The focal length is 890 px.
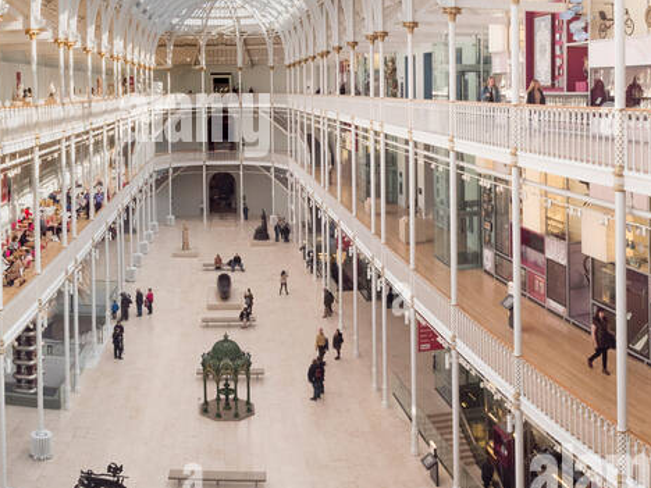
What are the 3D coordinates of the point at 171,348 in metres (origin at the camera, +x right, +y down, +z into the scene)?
(-5.88, 3.90, 33.33)

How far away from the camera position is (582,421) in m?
15.4

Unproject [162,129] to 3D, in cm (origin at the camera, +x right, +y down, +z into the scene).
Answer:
(-1235, -853, 6522)

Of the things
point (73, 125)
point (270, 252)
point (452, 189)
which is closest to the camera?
point (452, 189)

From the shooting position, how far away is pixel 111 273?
142 ft

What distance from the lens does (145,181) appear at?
54.6 metres

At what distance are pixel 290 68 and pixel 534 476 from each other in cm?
5508

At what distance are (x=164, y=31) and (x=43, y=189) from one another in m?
31.3

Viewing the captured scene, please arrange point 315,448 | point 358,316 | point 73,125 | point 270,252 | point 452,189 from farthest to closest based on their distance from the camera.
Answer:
point 270,252 → point 358,316 → point 73,125 → point 315,448 → point 452,189

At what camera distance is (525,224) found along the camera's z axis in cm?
2672

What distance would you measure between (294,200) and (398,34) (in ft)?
54.8

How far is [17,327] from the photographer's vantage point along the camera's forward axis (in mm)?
20848

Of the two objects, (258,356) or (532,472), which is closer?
(532,472)

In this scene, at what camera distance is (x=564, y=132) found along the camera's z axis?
54.6 feet

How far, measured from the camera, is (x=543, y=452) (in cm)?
2110

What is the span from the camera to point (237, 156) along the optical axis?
64.8 metres

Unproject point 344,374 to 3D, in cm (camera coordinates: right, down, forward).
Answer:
(47, 438, 3103)

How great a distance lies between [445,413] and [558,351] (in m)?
6.22

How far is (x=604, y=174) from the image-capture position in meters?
15.0

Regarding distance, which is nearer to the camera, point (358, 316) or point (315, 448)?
point (315, 448)

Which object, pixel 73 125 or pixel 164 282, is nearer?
pixel 73 125

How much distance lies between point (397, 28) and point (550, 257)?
864 inches

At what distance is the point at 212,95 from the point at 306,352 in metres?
39.1
